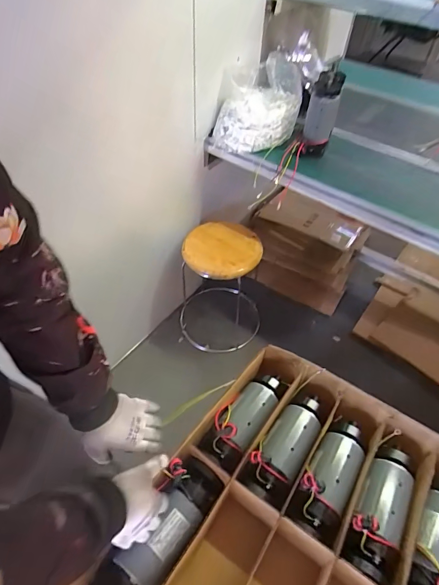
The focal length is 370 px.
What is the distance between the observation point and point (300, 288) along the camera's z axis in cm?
170.4

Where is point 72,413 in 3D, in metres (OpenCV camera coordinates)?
(-0.194, 0.159, 0.496)

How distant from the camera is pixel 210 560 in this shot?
0.61m

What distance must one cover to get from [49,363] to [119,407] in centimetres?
15.1

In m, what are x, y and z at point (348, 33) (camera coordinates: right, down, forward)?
(0.417, -0.842, 1.179)

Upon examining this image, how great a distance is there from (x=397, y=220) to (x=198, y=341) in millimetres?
902

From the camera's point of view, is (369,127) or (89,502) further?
(369,127)

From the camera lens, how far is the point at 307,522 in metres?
0.60

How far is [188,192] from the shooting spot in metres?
1.24

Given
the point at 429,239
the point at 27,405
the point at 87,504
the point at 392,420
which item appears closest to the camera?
the point at 87,504

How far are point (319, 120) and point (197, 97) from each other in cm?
54.5

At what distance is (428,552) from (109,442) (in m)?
0.51

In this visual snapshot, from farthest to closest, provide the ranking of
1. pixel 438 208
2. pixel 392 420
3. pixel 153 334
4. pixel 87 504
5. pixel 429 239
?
pixel 153 334 > pixel 438 208 > pixel 429 239 > pixel 392 420 > pixel 87 504

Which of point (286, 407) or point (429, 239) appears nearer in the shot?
point (286, 407)

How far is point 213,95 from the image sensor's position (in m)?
1.33

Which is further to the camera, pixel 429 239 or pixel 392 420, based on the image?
pixel 429 239

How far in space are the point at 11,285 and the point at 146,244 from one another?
40.13 inches

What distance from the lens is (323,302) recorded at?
5.451 ft

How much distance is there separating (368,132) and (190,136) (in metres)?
0.66

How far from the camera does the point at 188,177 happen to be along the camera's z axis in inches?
48.07

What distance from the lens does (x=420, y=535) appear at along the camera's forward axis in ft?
1.97

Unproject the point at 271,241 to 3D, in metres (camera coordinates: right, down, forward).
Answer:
(0.243, -0.239, 1.723)

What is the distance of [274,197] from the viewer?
1.72 meters
